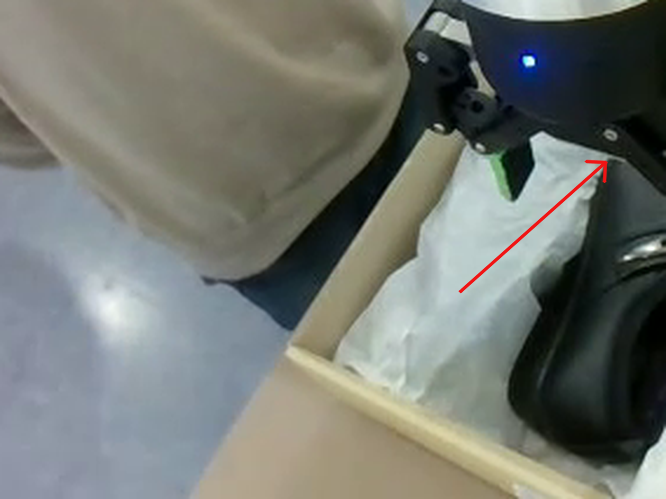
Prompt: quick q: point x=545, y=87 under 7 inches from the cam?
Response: no

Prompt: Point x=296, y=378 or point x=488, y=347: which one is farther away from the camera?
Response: point x=296, y=378

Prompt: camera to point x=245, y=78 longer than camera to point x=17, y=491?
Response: no

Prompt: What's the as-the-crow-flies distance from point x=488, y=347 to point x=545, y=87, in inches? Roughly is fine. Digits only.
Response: 10

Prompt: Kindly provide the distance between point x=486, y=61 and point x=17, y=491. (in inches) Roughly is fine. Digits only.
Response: 74

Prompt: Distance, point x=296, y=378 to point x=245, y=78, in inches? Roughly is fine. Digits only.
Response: 9

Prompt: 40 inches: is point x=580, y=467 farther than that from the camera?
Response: no

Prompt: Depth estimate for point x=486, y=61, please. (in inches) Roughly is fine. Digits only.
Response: 10

